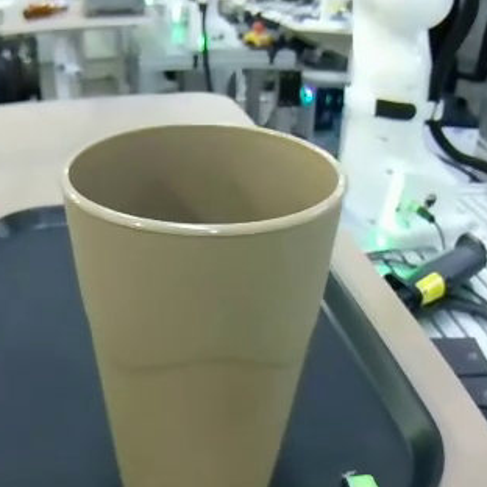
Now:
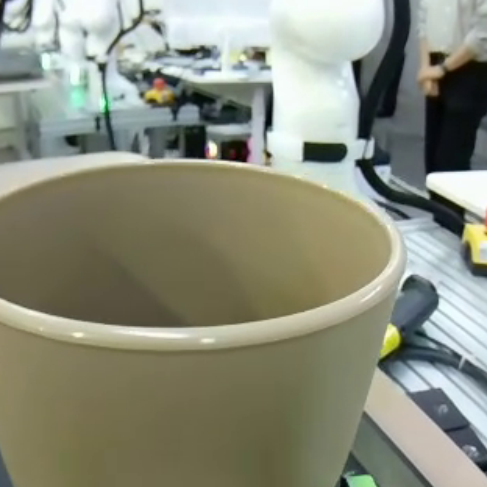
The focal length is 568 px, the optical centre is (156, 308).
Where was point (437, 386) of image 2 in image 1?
[472, 336]
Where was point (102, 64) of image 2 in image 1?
[203, 5]
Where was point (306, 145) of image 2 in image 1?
[379, 102]
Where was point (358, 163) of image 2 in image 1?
[427, 123]
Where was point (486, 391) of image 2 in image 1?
out of view
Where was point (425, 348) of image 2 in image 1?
[469, 302]
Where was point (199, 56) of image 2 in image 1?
[300, 3]
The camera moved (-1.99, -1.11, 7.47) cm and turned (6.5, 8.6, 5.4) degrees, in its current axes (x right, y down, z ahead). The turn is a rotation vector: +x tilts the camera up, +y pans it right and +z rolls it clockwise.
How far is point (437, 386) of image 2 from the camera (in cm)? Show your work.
Match in image 1: (472, 336)
Lens distortion: too large to triangulate
Depth by eye ~ 53.8 cm
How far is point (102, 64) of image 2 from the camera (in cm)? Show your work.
Match in image 1: (203, 5)
Lens distortion: too large to triangulate
Depth by eye ~ 181.8 cm
